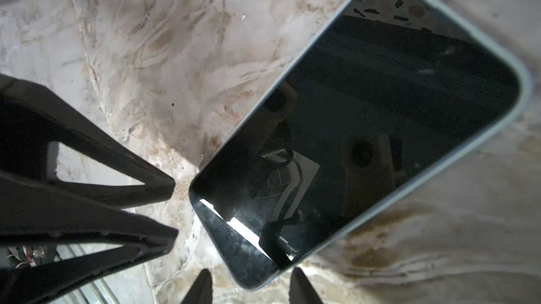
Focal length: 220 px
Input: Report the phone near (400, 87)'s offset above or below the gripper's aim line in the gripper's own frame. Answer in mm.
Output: up: 71
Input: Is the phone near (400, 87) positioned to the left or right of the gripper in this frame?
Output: right
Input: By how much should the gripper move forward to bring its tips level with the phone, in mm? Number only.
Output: 32
